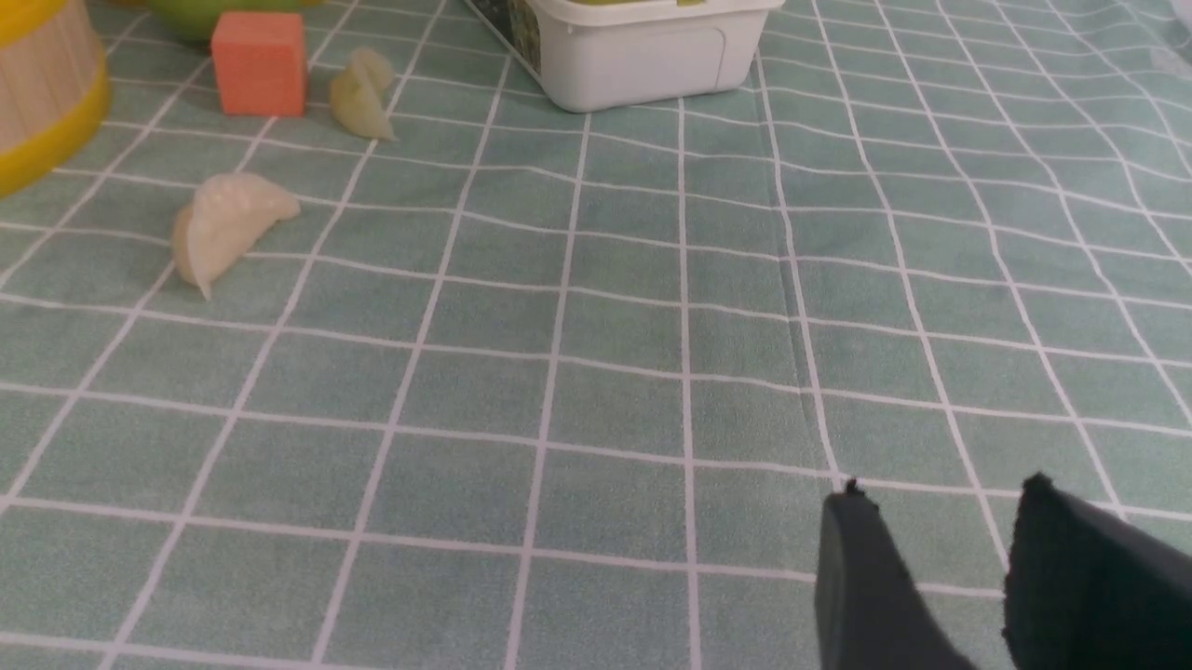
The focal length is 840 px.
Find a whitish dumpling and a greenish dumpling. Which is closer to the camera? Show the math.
Whitish dumpling: pixel (228, 223), depth ≈ 30.9 cm
Greenish dumpling: pixel (363, 93), depth ≈ 38.9 cm
Compare the depths: 30.9 < 38.9
Closer: whitish dumpling
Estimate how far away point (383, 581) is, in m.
0.229
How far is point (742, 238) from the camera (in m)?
0.369
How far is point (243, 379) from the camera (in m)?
0.275
